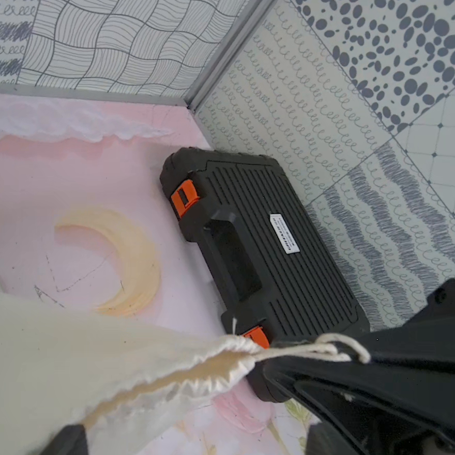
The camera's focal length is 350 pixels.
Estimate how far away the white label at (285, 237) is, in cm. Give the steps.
Real size ~ 7.0 cm
Edges: (274, 214), (293, 253)
Size in pixels = sqrt((293 - 274)**2 + (253 - 214)**2) = 43 px
Distance = focal length * real size / size in pixels = 350 * 7.0 / 43 = 57.0 cm
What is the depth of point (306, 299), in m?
0.531
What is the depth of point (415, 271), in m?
0.604
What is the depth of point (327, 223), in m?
0.688
